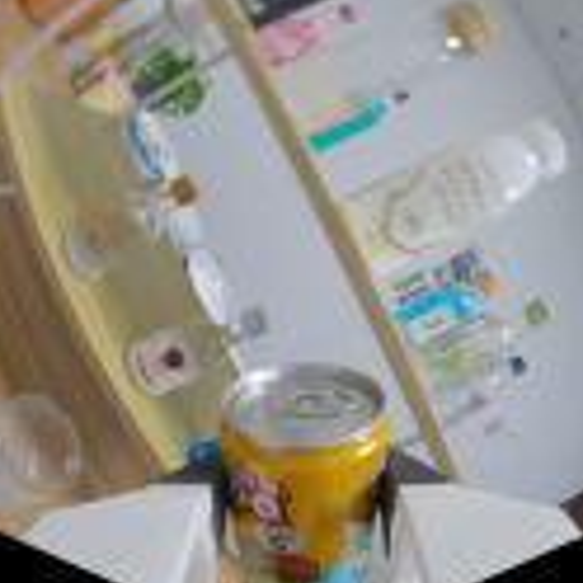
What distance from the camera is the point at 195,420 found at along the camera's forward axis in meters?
0.31

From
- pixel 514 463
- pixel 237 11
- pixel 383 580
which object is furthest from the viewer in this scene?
pixel 383 580

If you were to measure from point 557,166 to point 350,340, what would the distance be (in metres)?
1.93

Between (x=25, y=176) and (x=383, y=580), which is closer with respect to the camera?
(x=25, y=176)

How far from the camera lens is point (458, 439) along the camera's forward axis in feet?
7.07

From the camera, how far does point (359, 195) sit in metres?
0.23

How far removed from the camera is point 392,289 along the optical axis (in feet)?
6.68

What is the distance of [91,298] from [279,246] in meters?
1.81

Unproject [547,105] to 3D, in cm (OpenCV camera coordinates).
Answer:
(141.9, -98.8, 176.6)

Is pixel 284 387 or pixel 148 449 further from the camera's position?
pixel 148 449

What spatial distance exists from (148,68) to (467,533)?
155.6cm

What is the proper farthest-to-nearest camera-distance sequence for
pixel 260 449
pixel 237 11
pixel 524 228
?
1. pixel 524 228
2. pixel 237 11
3. pixel 260 449

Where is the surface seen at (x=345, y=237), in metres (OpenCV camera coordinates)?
(0.027, -0.027, 0.205)

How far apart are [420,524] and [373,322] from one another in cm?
14.2

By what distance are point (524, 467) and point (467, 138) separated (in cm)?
204.5

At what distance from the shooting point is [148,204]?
0.24 meters

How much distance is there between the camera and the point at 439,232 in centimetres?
21.7

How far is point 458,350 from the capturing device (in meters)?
0.23

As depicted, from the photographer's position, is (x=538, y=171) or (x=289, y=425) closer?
(x=289, y=425)

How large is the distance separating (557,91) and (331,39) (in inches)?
51.76

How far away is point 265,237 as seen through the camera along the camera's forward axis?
2.04 m

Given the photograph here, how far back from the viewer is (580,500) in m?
2.13

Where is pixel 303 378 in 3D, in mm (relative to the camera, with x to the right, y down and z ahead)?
(3, 26, 118)
